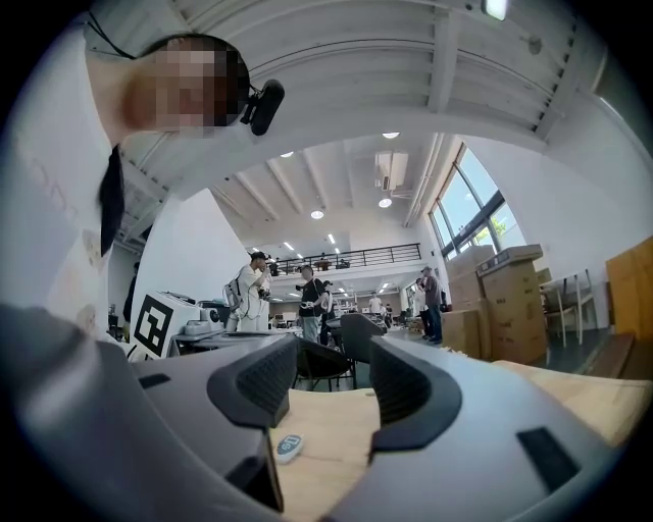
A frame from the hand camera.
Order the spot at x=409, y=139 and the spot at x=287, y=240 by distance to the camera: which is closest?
The spot at x=409, y=139.
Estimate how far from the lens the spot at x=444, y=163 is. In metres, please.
3.31 meters.
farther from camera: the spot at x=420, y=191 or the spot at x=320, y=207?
The spot at x=320, y=207.
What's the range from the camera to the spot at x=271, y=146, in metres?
1.35 meters.
